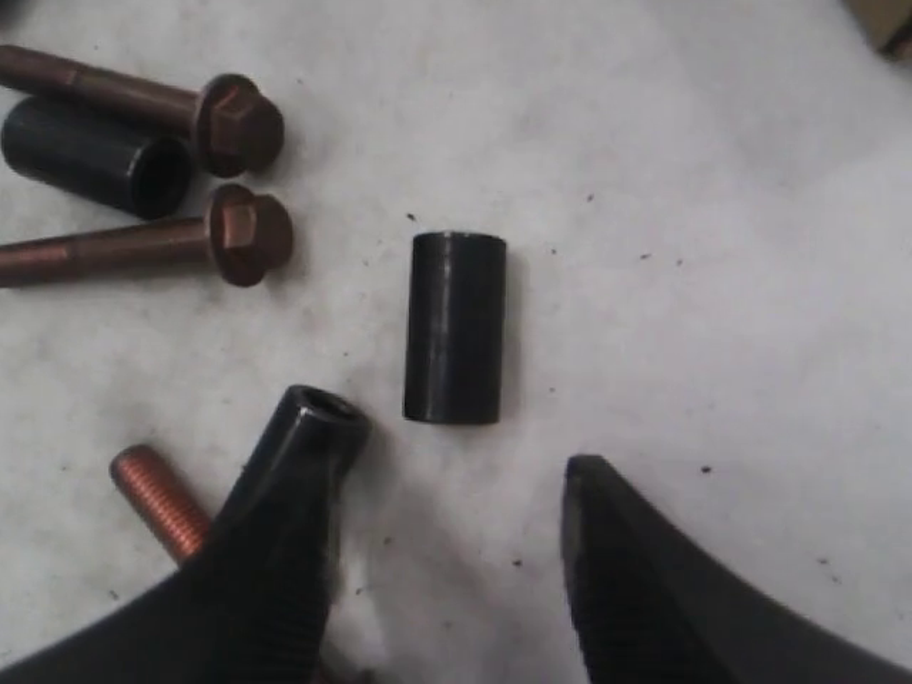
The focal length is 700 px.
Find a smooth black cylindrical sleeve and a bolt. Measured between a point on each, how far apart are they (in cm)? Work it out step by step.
Smooth black cylindrical sleeve: pixel (458, 302), depth ≈ 13.3 cm
Bolt: pixel (232, 127), depth ≈ 13.8 cm
Offset across the image ≈ 5.6 cm
Depth offset = 13.8 − 13.3 = 0.5 cm
Distance = √(offset across the image² + depth offset²) = √(5.6² + 0.5²) = 5.6 cm
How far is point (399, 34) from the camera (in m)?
0.153
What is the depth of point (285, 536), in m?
0.087
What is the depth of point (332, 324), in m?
0.154
